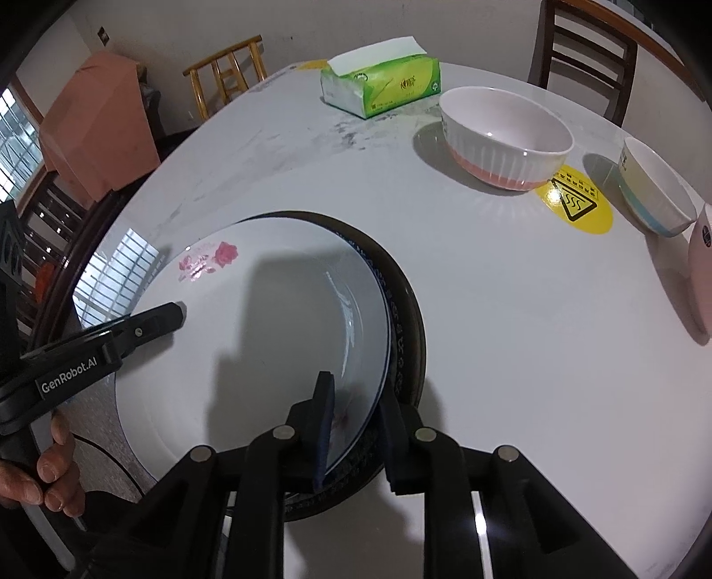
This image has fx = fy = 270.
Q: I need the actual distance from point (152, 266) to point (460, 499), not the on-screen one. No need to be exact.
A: 13 inches
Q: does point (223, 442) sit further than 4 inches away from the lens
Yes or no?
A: Yes
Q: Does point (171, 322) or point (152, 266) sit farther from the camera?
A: Point (152, 266)
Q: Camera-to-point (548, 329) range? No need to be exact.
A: 6 inches
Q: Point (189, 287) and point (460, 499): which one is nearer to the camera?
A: Point (460, 499)
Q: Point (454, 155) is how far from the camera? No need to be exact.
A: 7 inches
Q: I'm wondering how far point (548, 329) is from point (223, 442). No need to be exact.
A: 9 inches
